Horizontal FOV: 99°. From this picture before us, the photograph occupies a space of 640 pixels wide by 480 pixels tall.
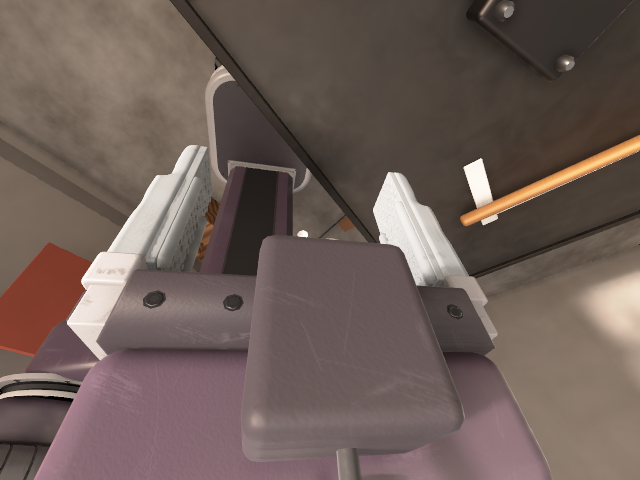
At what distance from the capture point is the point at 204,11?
33.0 centimetres

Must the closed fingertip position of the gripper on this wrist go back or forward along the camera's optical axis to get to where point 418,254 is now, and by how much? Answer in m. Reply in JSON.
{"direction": "back", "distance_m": 0.044}

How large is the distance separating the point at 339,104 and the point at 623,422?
2.455 metres

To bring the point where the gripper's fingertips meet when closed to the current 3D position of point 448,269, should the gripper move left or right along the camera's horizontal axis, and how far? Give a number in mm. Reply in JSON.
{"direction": "right", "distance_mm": 60}

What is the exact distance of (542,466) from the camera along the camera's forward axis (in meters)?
0.055

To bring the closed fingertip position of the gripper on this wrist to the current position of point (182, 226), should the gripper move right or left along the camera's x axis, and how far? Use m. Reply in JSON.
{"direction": "left", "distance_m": 0.038}

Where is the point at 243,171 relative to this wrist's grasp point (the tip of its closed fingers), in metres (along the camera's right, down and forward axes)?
(-0.280, -0.228, 0.890)

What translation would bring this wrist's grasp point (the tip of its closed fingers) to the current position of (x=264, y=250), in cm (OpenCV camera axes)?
(0.0, 3.5, -10.1)

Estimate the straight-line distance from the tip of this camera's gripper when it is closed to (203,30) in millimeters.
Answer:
315

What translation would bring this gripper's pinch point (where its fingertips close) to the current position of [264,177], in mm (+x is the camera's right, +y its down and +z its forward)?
(-199, -204, 888)

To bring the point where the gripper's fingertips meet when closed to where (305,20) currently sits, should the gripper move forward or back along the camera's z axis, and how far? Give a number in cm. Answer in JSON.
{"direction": "forward", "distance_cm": 18.8}

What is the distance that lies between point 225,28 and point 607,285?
2803mm

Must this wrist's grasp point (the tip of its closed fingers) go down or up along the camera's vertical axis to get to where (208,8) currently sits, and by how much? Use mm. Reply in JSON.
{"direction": "up", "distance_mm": 244}

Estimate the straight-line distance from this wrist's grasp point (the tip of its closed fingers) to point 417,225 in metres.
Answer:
0.069

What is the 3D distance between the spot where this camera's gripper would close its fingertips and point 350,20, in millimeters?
314

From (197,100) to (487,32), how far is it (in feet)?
3.644

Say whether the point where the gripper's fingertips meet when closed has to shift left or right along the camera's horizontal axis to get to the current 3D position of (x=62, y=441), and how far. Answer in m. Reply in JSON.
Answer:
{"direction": "left", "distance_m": 0.030}

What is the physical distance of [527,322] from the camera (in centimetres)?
212.8

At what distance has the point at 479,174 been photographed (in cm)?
51.7

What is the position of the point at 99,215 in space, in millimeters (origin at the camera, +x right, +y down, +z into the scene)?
(-1050, -117, 1308)
